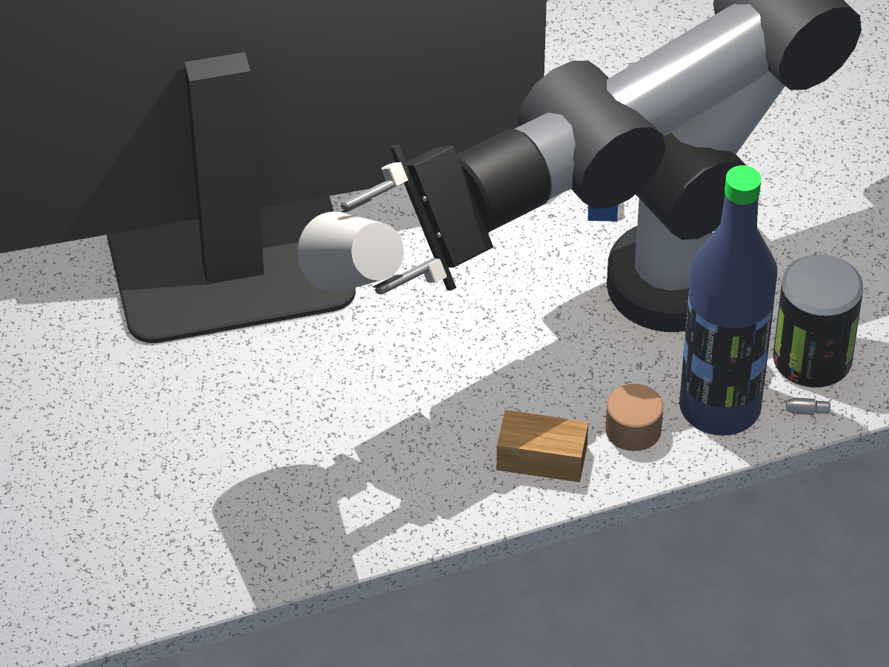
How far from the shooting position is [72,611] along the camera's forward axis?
271.5 cm

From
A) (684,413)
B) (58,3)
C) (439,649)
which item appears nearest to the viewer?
(58,3)

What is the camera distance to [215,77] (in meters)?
2.75

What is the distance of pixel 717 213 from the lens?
9.289 ft

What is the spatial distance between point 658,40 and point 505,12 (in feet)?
1.33

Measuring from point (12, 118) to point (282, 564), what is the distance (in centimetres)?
46.5

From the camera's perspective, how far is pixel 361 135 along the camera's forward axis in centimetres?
289.1

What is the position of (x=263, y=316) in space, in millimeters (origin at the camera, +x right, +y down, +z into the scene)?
(-171, -16, 2927)

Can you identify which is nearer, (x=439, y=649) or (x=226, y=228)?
(x=226, y=228)

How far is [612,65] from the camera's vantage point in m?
3.16

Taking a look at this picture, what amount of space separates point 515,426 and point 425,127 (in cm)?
30.5

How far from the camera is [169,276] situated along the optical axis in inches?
116.53

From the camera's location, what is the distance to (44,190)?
2846mm

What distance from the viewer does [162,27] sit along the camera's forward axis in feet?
8.96

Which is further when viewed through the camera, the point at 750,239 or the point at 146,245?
the point at 146,245

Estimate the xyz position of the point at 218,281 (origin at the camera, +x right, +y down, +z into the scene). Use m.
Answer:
(-0.216, -0.049, 2.954)

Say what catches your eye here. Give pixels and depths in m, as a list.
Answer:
- block [541, 445]: 2.790 m
- monitor [235, 133]: 2.811 m

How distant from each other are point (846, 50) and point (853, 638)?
123.4 cm
